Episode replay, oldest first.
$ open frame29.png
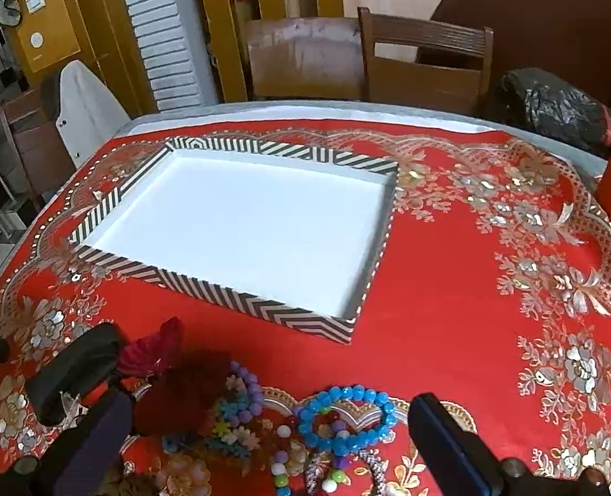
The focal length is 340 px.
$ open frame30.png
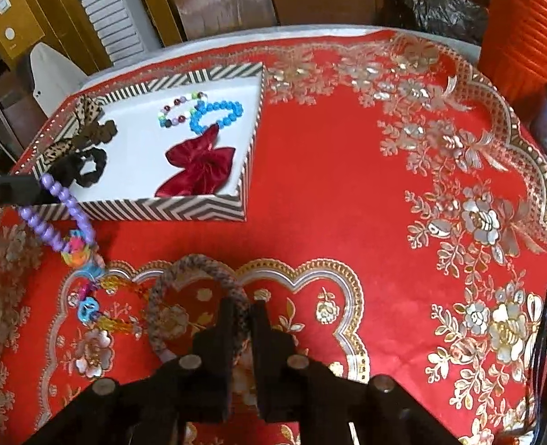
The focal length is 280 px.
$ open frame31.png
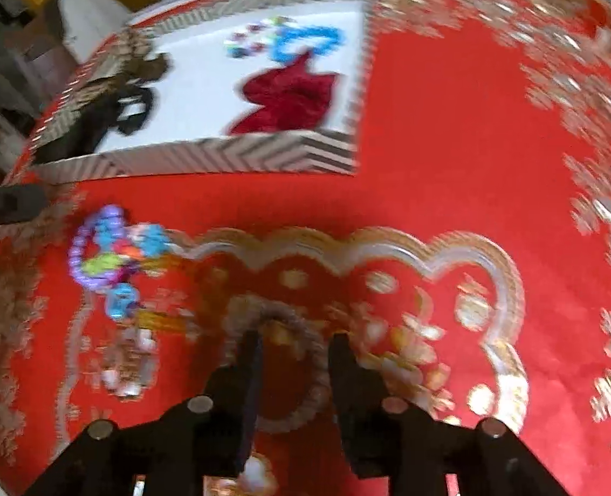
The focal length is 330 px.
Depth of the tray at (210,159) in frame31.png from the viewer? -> That's 197 mm.
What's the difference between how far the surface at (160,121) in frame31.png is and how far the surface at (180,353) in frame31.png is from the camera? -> 95 mm farther.
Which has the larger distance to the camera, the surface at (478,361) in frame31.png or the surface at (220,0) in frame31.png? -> That's the surface at (220,0) in frame31.png.
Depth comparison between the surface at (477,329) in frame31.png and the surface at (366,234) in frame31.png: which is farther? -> The surface at (366,234) in frame31.png is more distant.
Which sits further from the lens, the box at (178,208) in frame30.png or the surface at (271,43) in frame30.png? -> Looks like the surface at (271,43) in frame30.png.
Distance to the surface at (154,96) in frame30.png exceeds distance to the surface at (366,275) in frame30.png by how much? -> About 171 mm.
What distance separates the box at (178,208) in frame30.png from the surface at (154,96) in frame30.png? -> I get 255 mm.
